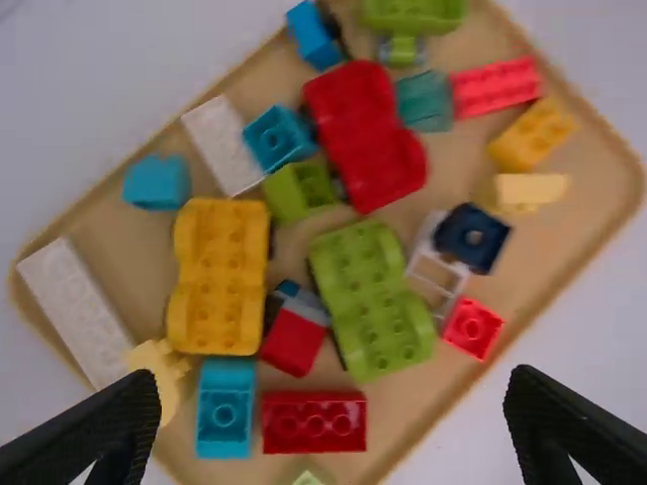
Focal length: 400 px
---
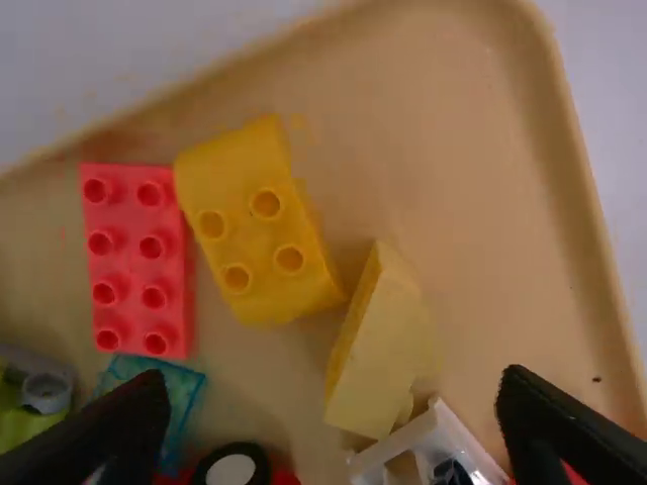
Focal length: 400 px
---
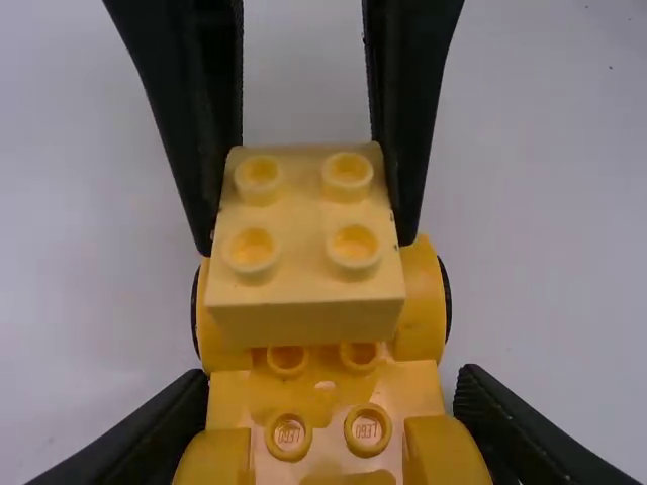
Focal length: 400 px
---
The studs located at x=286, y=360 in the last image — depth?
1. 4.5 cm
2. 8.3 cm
2
